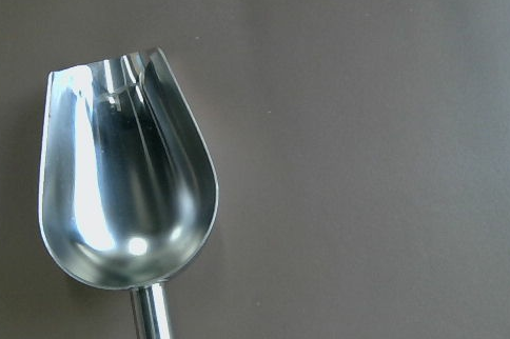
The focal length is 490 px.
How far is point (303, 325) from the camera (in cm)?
28.9
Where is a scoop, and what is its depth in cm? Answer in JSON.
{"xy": [128, 208], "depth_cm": 28.2}
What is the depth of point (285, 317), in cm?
29.0
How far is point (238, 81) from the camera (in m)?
0.307
